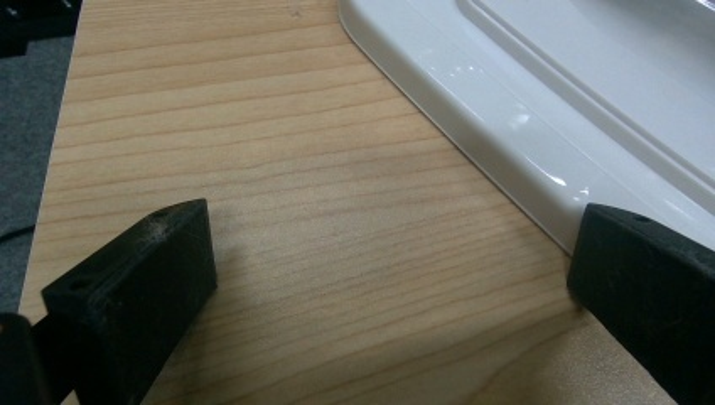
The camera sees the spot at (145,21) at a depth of 0.140 m.
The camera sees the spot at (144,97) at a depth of 0.125 m.
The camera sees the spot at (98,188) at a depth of 0.111 m.
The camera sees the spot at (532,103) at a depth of 0.111 m.
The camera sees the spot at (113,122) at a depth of 0.121 m.
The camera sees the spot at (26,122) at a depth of 1.056 m.
